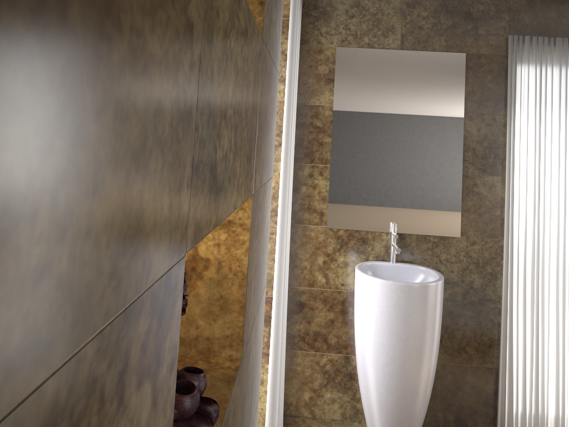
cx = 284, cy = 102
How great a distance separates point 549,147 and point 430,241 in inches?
34.3

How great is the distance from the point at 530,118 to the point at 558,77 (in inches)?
11.3

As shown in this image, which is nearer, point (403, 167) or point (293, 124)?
point (293, 124)

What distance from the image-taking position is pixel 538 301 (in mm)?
2676

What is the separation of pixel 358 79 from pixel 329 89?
181 mm

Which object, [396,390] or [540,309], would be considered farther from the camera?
[540,309]

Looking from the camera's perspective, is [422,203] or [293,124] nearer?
[293,124]

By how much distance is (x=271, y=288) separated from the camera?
2.61 m

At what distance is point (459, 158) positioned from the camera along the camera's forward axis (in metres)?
2.80

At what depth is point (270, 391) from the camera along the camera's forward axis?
1.73m

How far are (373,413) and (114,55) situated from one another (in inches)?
106

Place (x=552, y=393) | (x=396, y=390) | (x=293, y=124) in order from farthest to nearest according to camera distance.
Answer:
(x=552, y=393), (x=396, y=390), (x=293, y=124)

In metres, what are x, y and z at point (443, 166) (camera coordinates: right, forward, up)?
(0.93, 2.80, -0.37)

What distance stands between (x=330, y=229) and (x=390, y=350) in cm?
71

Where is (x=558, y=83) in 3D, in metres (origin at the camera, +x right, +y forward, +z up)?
(1.59, 2.78, 0.12)

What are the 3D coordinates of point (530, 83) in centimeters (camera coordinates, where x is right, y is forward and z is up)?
(144, 281, 11)

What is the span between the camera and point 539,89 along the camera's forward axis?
2789 mm

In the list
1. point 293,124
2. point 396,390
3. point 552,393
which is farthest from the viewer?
point 552,393

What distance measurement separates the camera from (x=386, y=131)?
2.84 metres

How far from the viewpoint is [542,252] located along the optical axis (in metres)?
2.71

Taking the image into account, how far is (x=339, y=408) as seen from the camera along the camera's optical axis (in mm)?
2729

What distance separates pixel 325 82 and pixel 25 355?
2709mm

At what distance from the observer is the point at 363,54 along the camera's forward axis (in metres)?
2.89
